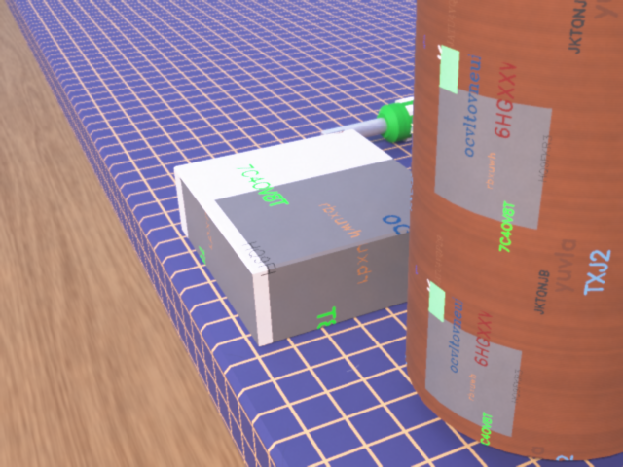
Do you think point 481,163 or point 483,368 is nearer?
point 481,163

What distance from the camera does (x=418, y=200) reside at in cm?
18.4

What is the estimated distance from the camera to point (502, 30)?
143mm

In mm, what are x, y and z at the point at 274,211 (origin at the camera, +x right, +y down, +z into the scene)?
(-12, -7, 254)

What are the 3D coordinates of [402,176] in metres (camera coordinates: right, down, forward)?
(0.032, -0.020, 0.273)

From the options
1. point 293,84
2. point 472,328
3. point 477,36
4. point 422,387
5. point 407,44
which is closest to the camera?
point 477,36

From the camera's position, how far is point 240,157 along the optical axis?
0.292 metres

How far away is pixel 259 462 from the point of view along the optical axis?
215 mm

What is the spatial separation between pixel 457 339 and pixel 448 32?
0.233 feet

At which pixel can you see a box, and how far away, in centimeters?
(301,231), 24.2 centimeters

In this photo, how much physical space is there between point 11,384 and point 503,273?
4.288 feet

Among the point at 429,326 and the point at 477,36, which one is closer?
the point at 477,36

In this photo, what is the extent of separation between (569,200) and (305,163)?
0.145 metres

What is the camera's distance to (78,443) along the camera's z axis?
1198 millimetres

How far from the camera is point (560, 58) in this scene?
140mm

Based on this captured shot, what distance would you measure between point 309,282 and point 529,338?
79mm

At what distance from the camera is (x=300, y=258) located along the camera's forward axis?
228mm

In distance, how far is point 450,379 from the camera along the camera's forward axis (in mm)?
190
